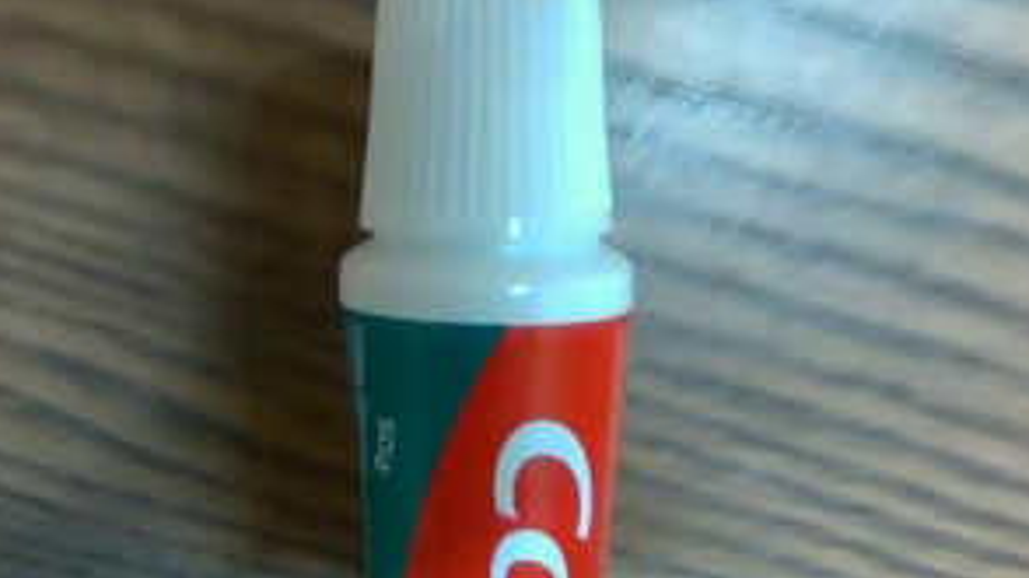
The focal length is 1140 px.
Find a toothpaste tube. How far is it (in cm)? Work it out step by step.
Position in the image: (481, 281)
Endpoints: (362, 434), (614, 434)
Span in pixels = 614 − 362 = 252 px
True span ≈ 1.8 cm
Distance from the camera = focal length × true span ÷ span in pixels = 1140 × 1.8 ÷ 252 = 8.1 cm
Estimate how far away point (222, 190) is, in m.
0.110
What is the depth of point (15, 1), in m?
0.107
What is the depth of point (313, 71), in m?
0.109
